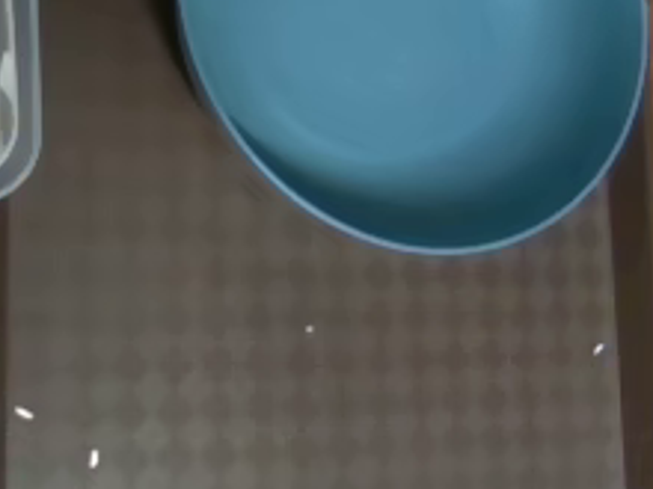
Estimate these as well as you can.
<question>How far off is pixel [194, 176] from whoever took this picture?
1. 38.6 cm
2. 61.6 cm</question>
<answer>1</answer>
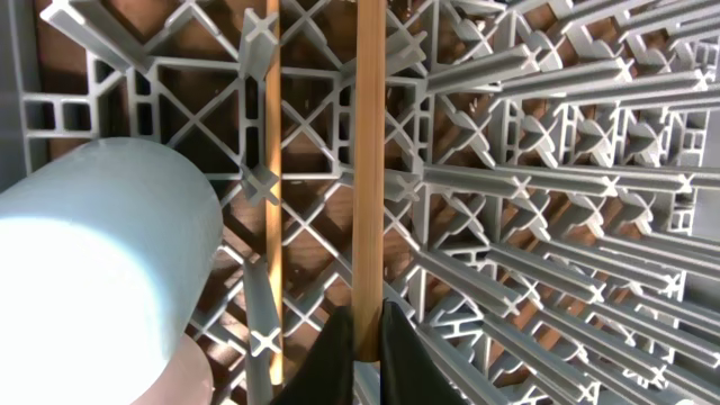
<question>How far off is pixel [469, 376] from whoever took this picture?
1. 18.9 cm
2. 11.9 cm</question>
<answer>1</answer>
